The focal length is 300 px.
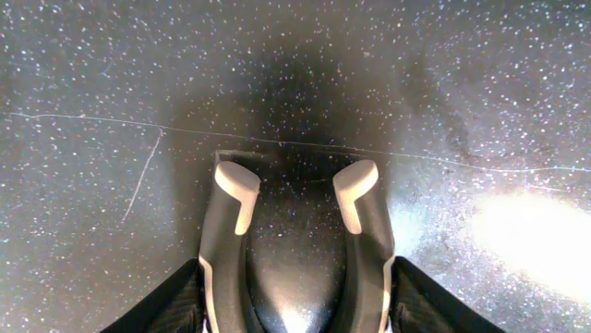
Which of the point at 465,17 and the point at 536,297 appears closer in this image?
the point at 465,17

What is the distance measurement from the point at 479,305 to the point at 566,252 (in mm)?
34

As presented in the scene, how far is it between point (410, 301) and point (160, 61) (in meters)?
0.092

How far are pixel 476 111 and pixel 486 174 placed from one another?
0.021 m

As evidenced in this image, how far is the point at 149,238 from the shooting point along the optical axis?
9.5 centimetres

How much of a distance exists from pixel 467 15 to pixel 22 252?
153 mm

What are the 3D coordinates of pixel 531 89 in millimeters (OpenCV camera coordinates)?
(73, -23, 89)

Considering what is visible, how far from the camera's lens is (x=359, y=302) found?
7.0 centimetres

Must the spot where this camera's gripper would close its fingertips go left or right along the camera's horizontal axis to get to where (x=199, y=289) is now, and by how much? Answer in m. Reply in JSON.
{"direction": "left", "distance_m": 0.024}

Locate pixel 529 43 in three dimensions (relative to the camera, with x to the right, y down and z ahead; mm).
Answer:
(70, -36, 86)

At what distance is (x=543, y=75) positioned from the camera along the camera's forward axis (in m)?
0.088

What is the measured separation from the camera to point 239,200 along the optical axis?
80mm

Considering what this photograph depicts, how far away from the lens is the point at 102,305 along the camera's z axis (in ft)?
0.330

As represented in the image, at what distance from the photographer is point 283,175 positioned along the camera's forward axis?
0.302 feet

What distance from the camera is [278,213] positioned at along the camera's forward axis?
9.5cm

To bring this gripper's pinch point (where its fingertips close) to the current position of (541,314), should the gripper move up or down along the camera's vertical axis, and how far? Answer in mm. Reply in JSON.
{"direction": "down", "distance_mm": 18}

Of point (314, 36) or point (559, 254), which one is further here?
point (559, 254)

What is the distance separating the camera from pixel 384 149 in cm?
9.2

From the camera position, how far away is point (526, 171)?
3.76 inches

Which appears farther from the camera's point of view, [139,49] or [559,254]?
[559,254]

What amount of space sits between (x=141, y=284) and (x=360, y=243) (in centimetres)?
7.3

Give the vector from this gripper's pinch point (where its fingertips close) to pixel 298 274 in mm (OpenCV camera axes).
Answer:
(3, 0, 5)

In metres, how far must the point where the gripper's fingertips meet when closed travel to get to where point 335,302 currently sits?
0.021

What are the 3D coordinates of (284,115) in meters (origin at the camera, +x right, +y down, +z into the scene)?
(-0.001, -0.015, 0.088)

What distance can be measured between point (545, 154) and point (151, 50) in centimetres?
12.3
